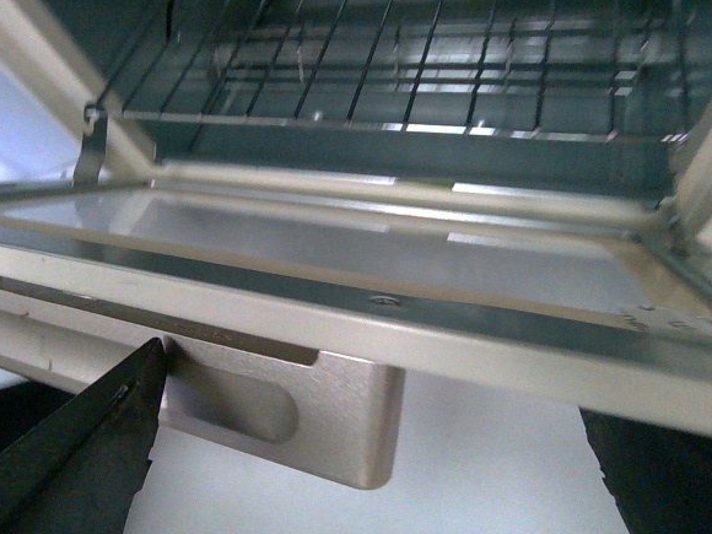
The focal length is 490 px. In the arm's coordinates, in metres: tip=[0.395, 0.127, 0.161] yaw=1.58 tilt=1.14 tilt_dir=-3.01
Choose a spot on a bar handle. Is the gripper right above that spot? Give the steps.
Bar handle: pixel (210, 373)
Spot straight below the gripper: (358, 354)
Offset right in the picture ≈ -0.028 m
Offset up in the picture ≈ -0.005 m
Picture right, in the arm's axes = (cos(yaw), sin(yaw)) = (cos(1.58), sin(1.58)) = (-0.009, 1.000)
Picture up, in the arm's axes = (-sin(yaw), cos(yaw)) = (-1.000, -0.009)
Move = offset right · picture right + offset up · picture up = -0.028 · (-0.009, 1.000) + (-0.005) · (-1.000, -0.009) = (0.005, -0.028) m
Target = tip + move = (0.395, 0.127) + (0.005, -0.028) = (0.400, 0.099) m
Length of the move = √(0.005² + (-0.028)²) = 0.028 m
Lined up (within 0.02 m)? 0.028 ≥ 0.02, so no
